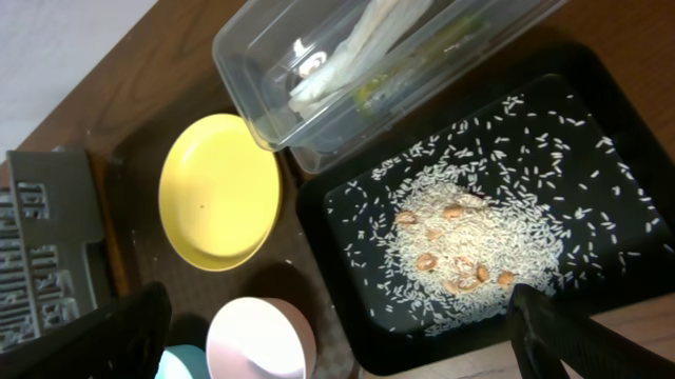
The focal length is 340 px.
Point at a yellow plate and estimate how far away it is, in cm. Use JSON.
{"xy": [218, 182], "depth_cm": 42.2}
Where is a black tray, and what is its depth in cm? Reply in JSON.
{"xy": [563, 73], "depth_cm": 27.4}
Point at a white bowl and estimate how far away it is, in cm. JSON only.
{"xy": [261, 345], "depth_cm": 37.9}
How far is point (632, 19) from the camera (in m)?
0.261
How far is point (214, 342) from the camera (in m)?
0.358
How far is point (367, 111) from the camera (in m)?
0.322
